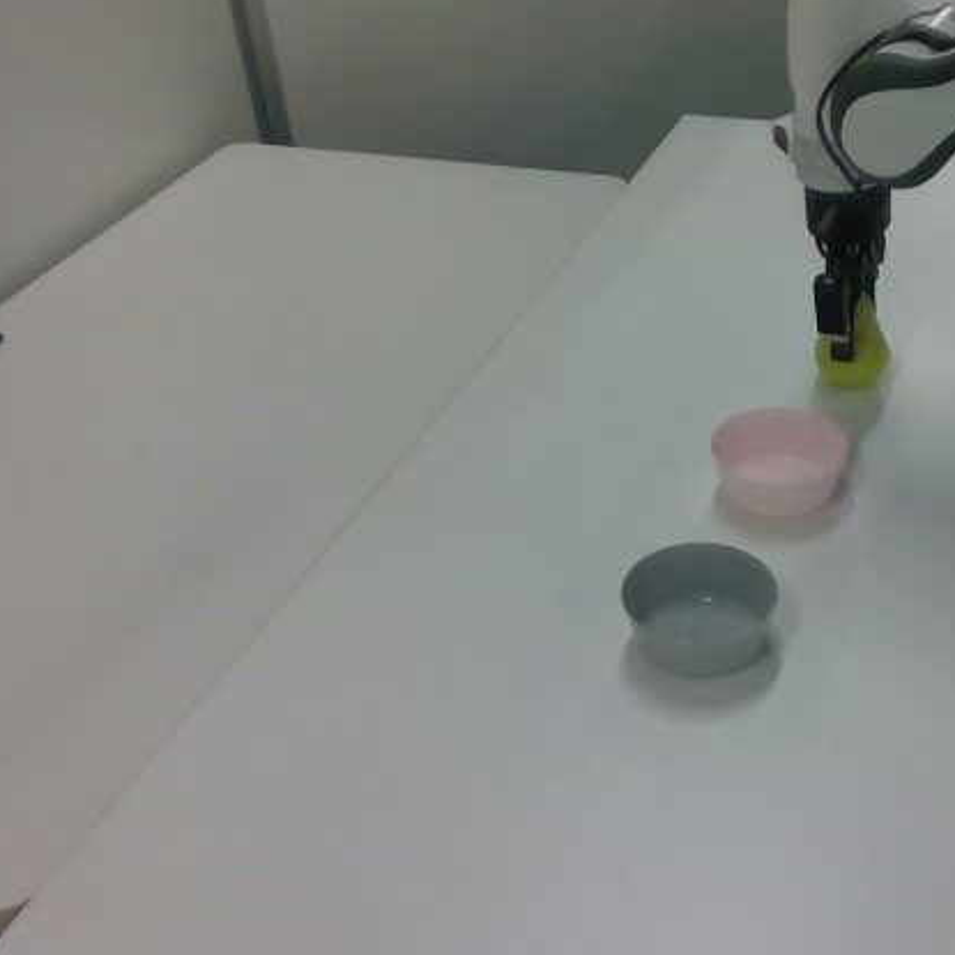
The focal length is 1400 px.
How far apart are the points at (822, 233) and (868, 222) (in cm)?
4.2
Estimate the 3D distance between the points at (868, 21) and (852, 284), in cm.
24.6
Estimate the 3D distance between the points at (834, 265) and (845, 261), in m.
0.011
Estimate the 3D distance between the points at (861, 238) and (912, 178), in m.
0.168
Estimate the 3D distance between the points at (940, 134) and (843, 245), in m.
0.217
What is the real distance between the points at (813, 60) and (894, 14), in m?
0.071
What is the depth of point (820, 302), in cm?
123.9
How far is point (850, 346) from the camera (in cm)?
129.0
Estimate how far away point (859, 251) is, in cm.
125.5
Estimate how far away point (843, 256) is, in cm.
123.3
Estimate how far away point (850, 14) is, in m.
1.090
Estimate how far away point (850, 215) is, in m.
1.206
